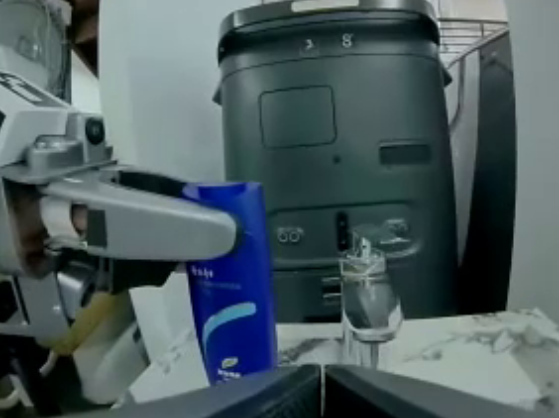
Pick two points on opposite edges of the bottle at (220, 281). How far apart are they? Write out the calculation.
Physical size ≈ 4.6 cm
Endpoints: (190, 285), (271, 277)
Size in the image = √((271 - 190)² + (285 - 277)²) = 81 px
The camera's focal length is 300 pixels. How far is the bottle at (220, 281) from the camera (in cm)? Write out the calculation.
Distance from the camera = focal length · physical size / size in the image = 300 · 4.6 / 81 = 17.0 cm
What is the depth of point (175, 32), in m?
0.672
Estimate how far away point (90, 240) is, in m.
0.125
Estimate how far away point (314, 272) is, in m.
0.660
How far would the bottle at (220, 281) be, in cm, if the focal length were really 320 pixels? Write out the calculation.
Distance from the camera = focal length · physical size / size in the image = 320 · 4.6 / 81 = 18.2 cm
